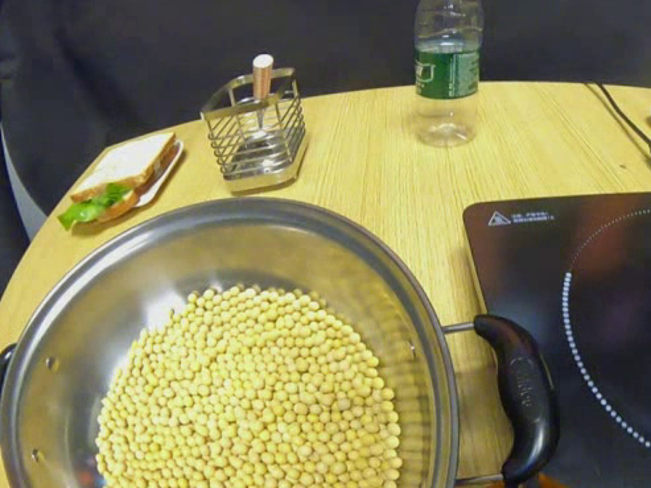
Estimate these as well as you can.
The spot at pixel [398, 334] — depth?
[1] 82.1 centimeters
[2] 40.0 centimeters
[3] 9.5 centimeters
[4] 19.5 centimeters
[4] 19.5 centimeters
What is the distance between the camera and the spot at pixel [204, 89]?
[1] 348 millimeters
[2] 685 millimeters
[2] 685 millimeters
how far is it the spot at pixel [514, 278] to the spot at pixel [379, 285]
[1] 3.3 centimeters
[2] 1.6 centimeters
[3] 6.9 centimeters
[3] 6.9 centimeters
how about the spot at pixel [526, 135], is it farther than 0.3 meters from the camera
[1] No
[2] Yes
[2] Yes
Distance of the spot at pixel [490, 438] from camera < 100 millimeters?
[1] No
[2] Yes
[1] No
